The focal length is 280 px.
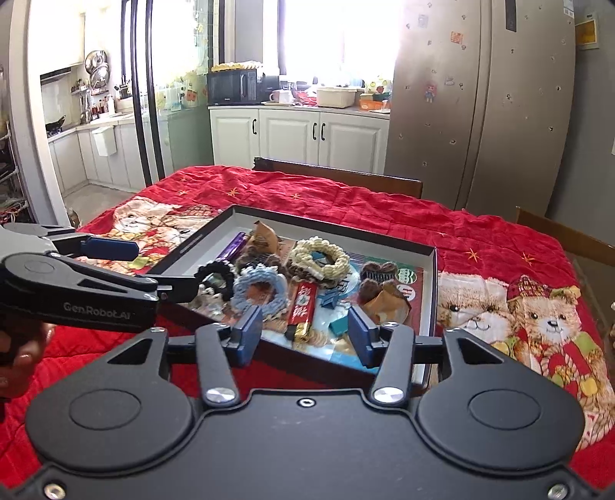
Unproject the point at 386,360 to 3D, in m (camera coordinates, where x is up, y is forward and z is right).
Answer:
(-0.032, 0.071, 0.022)

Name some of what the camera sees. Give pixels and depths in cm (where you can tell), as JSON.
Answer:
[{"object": "shallow black box", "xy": [430, 308]}, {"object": "cream scrunchie", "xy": [319, 257]}, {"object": "red bar", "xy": [303, 305], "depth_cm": 30.1}, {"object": "blue scrunchie", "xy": [260, 290], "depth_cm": 31.8}]

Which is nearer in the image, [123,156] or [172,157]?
[172,157]

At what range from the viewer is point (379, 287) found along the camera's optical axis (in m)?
0.304

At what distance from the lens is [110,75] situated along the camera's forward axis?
2596 mm

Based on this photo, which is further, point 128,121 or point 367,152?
point 128,121

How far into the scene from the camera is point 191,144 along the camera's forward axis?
2087 millimetres

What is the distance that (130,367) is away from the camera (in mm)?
59

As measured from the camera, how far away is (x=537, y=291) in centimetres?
32.1

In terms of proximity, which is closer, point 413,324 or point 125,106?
point 413,324

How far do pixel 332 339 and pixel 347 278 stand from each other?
0.096 metres

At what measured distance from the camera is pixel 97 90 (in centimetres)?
255.4

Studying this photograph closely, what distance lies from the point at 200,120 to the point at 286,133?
0.801 m

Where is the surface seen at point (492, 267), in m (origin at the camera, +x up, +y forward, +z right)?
(-0.039, 0.374, 0.289)

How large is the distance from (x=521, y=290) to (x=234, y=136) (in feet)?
6.686

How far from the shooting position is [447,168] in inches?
47.53

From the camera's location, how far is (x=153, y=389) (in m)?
0.052

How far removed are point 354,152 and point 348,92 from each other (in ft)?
1.362
